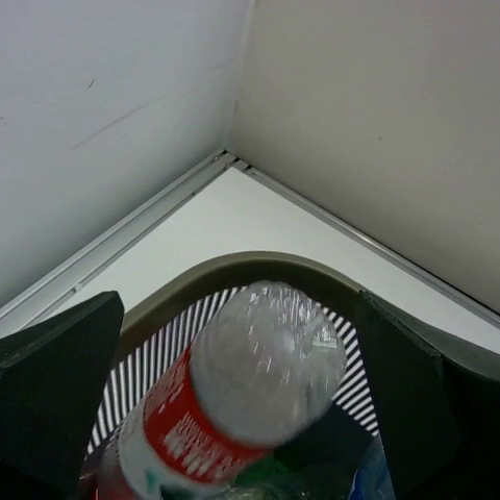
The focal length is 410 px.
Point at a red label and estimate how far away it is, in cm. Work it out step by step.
Pixel: (184, 440)
Edges: (157, 381), (233, 477)
Span in the image = √((233 - 157)² + (477 - 381)²) = 122 px
True span ≈ 5.8 cm
Distance from the camera = focal length · true span / span in the image = 410 · 5.8 / 122 = 19.5 cm
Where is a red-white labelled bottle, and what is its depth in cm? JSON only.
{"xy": [261, 372], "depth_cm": 16.0}
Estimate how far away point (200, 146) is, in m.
0.765
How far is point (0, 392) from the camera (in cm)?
8.1
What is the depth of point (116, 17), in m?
0.440
